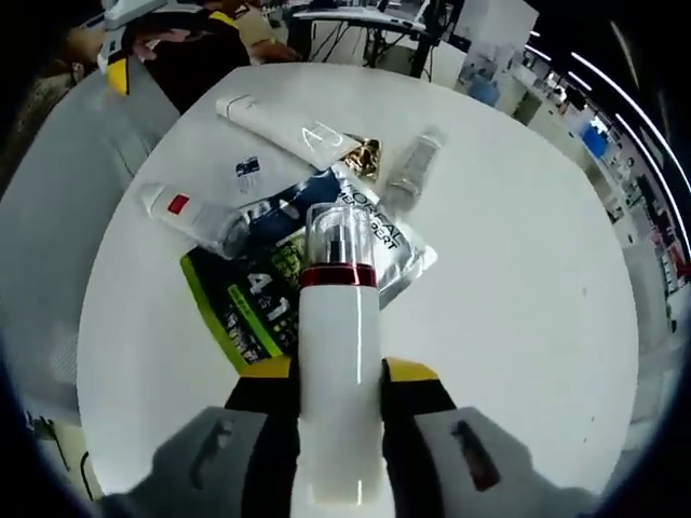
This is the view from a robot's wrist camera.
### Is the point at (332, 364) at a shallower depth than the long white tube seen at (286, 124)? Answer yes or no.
yes

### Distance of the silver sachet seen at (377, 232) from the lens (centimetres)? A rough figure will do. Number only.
17

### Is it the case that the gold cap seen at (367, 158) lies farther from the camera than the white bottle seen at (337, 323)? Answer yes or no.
yes

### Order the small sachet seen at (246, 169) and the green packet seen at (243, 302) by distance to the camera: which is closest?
green packet

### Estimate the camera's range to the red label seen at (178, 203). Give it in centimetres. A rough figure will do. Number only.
12

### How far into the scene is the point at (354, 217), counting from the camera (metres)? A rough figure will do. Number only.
0.12

